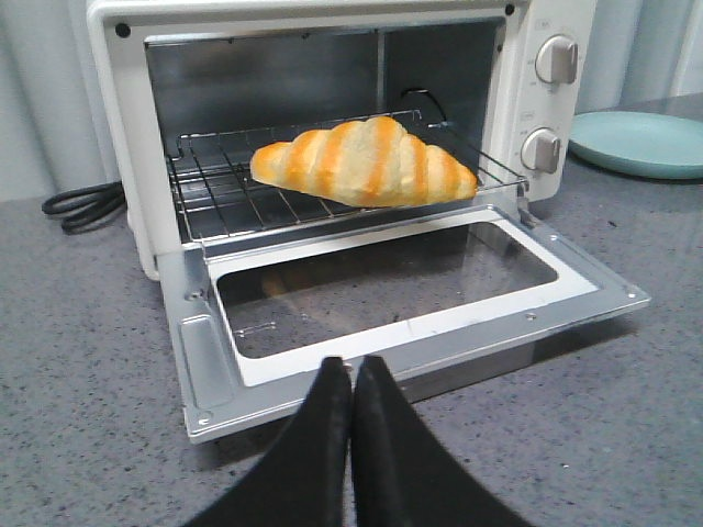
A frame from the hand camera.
Comparing point (124,296) with point (30,223), the object at greater depth is point (30,223).
The distance between the camera and point (21,215) comes out to 0.544 metres.
Measured from the camera, the farther of point (265,111) and point (500,320) is point (265,111).
Between point (274,135) and point (601,139), the one lying at greater depth is point (601,139).
Between point (124,296) and point (500,320), the distance is 0.279 metres.
The Euclidean distance from point (601,139) to point (265,111) measures 0.422 metres.
Point (274,135) lies at a distance from point (30,223) of about 0.251 metres.
